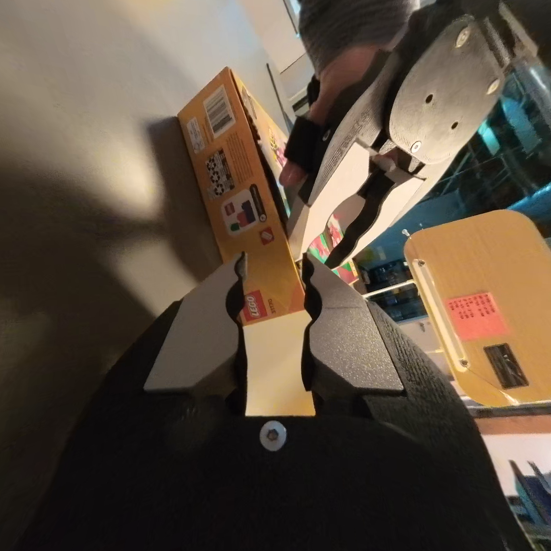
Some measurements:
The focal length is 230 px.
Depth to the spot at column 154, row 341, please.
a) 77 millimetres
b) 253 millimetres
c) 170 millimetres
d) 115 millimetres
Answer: a
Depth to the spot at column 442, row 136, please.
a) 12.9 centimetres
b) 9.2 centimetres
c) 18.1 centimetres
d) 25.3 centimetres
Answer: a
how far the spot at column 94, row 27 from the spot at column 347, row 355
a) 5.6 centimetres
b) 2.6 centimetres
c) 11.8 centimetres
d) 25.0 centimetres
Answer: d
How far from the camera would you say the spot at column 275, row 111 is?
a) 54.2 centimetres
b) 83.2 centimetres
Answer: a
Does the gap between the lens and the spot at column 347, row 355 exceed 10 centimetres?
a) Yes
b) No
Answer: b
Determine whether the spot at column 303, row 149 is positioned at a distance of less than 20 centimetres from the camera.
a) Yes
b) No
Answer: a
